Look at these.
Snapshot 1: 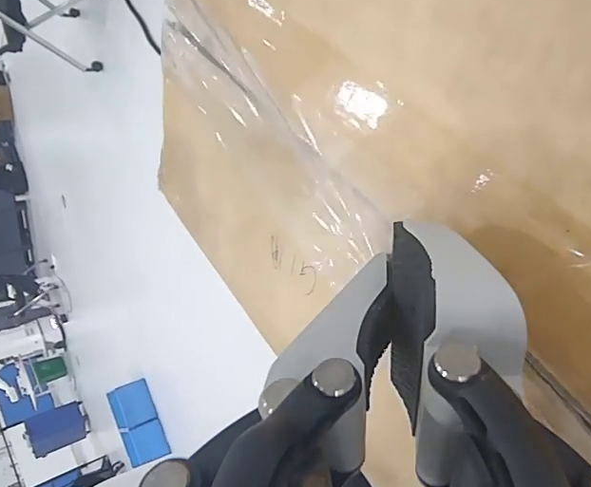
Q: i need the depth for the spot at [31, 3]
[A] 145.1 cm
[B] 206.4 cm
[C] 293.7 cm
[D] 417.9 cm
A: C
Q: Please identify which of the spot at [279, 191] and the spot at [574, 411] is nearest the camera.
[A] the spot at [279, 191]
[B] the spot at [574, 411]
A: B
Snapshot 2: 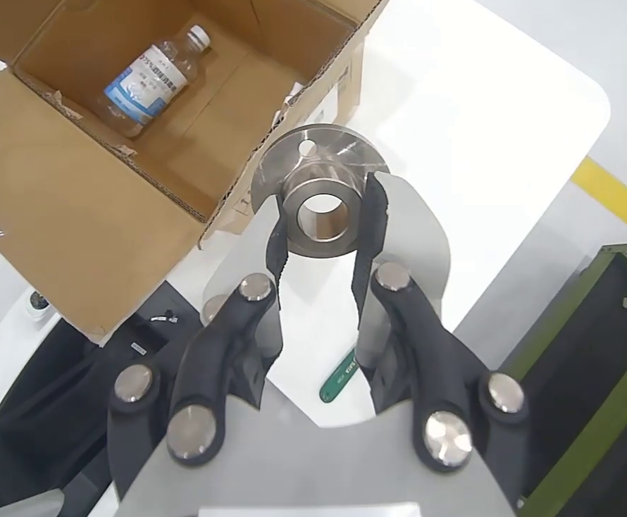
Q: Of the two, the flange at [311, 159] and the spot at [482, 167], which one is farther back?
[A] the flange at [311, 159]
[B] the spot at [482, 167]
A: B
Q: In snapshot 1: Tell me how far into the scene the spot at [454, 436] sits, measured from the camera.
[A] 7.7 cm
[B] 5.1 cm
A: A
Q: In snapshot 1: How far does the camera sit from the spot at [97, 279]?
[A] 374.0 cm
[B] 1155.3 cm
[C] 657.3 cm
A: A
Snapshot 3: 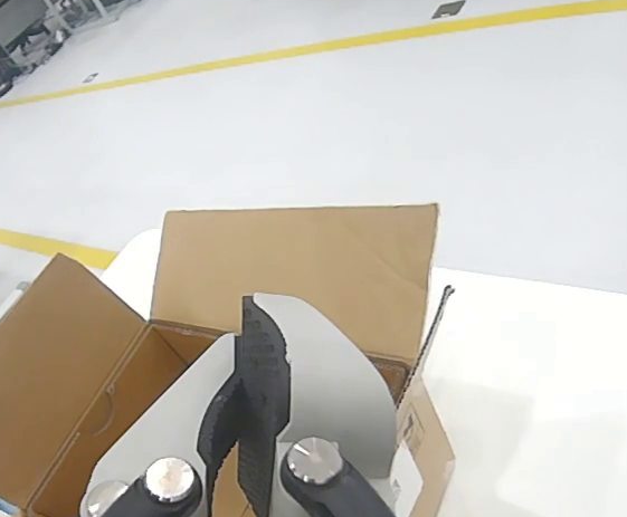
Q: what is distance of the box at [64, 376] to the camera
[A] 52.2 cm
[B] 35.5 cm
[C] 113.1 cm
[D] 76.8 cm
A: A
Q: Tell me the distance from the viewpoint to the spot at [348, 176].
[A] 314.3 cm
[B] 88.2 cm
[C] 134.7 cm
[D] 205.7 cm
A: D
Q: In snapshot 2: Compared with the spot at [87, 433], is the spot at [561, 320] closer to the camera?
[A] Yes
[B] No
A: B
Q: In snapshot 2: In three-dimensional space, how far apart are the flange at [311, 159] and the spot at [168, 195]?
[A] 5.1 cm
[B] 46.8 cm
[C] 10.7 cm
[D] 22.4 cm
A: D
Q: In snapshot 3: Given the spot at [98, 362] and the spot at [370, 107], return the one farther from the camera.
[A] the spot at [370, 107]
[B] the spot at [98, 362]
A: A
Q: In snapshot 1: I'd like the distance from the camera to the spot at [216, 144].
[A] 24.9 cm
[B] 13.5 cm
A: A
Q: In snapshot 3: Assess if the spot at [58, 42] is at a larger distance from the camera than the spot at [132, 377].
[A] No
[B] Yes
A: B
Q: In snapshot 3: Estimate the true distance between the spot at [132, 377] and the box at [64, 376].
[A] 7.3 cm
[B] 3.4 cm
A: A
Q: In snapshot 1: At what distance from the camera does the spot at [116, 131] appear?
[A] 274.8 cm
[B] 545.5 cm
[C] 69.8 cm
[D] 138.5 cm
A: A
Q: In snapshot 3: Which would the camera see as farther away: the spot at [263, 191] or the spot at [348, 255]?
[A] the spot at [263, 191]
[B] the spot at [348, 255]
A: A
